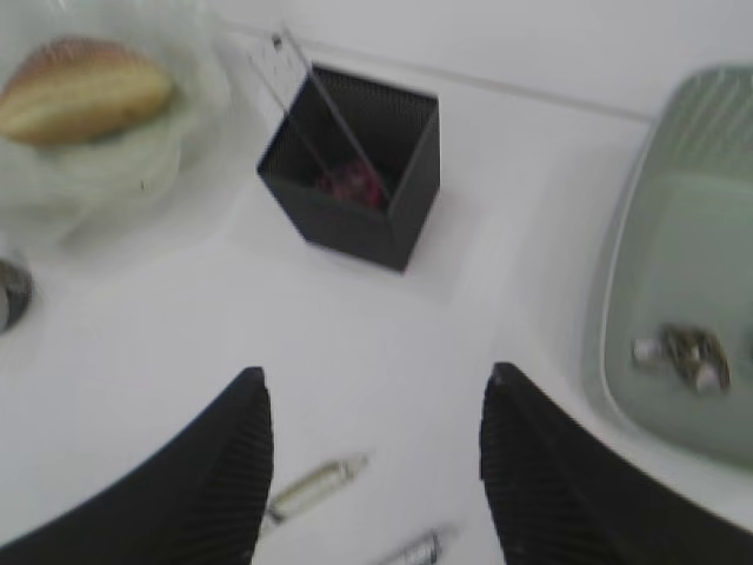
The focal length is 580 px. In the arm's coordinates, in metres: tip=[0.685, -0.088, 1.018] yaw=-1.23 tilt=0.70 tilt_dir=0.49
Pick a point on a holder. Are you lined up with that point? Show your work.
Holder: at (354, 165)
Going straight down, the gripper lands at: (415, 403)
Offset right in the image: about -0.032 m
Offset up in the image: about 0.142 m
Image right, in the arm's axes = (cos(yaw), sin(yaw)) = (cos(-1.23), sin(-1.23)) = (0.334, -0.942)
Image up, in the arm's axes = (-sin(yaw), cos(yaw)) = (0.942, 0.334)
Move = offset right * image right + offset up * image up = -0.032 * (0.334, -0.942) + 0.142 * (0.942, 0.334) = (0.123, 0.078) m
Goal = tip + move = (0.685, -0.088) + (0.123, 0.078) = (0.808, -0.010) m
Distance to move = sqrt(0.123^2 + 0.078^2) = 0.146 m
Lined up (within 0.02 m)? 0.146 >= 0.02, so no
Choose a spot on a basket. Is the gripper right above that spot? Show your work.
Basket: at (695, 296)
Going straight down, the gripper lands at: (415, 403)
Offset right in the image: about 0.165 m
Offset up in the image: about 0.058 m
Image right, in the arm's axes = (cos(yaw), sin(yaw)) = (cos(-1.23), sin(-1.23)) = (0.334, -0.942)
Image up, in the arm's axes = (-sin(yaw), cos(yaw)) = (0.942, 0.334)
Move = offset right * image right + offset up * image up = 0.165 * (0.334, -0.942) + 0.058 * (0.942, 0.334) = (0.110, -0.136) m
Goal = tip + move = (0.685, -0.088) + (0.110, -0.136) = (0.795, -0.224) m
Distance to move = sqrt(0.110^2 + (-0.136)^2) = 0.175 m
Lined up (within 0.02 m)? 0.175 >= 0.02, so no
